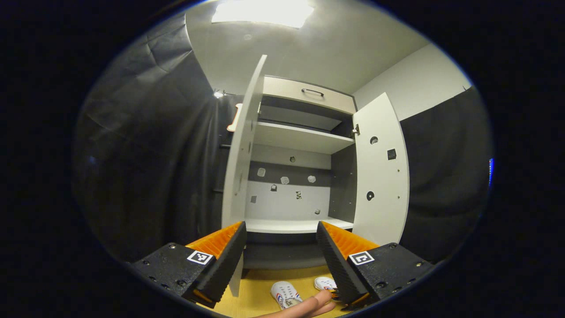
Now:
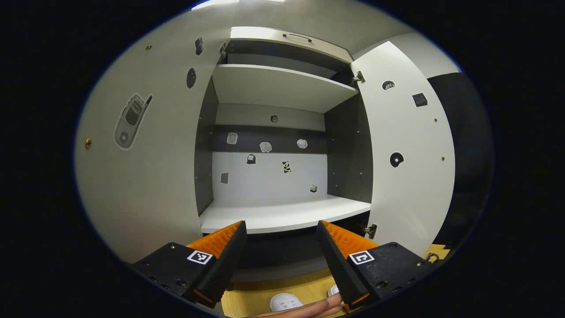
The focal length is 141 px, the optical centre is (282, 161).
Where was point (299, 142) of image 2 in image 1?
[309, 177]
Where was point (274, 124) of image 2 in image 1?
[292, 163]
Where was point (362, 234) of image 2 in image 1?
hidden
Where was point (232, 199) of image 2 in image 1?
[258, 214]
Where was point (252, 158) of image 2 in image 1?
[274, 187]
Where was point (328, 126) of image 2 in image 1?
[332, 165]
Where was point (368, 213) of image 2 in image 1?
[351, 229]
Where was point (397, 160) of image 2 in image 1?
[370, 196]
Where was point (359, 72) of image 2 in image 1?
[357, 125]
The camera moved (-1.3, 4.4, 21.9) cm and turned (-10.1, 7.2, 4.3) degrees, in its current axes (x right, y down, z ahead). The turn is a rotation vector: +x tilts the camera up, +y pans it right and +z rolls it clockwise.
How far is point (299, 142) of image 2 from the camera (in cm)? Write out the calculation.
Same point in image 1: (309, 177)
Lens distortion: small
Corrected for the turn = (309, 177) rotated by (10.1, -7.2, -4.3) degrees = (291, 151)
Shift in y = 151 - 142 = 9 px, too small to triangulate
Depth by eye ≈ 56.6 cm
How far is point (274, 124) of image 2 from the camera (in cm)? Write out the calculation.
Same point in image 1: (292, 163)
Lens distortion: too large to triangulate
Depth by eye ≈ 53.9 cm
